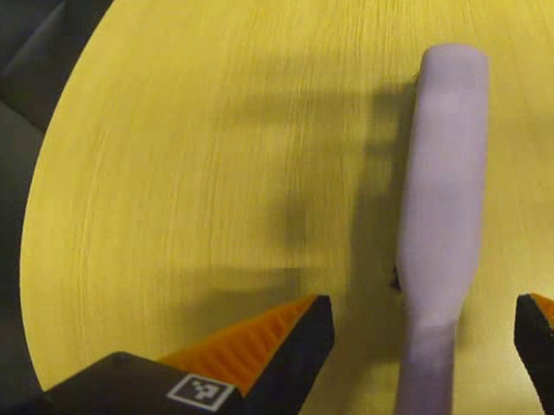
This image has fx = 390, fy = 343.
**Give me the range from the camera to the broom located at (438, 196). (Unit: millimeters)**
roughly 141 mm

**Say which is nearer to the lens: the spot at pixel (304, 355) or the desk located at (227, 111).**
the spot at pixel (304, 355)

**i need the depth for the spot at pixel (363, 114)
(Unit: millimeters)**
roughly 234 mm

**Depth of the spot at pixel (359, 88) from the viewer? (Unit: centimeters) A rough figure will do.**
roughly 24 cm

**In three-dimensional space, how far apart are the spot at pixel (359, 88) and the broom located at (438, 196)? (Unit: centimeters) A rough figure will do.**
roughly 13 cm

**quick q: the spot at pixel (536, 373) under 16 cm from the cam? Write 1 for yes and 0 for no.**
1

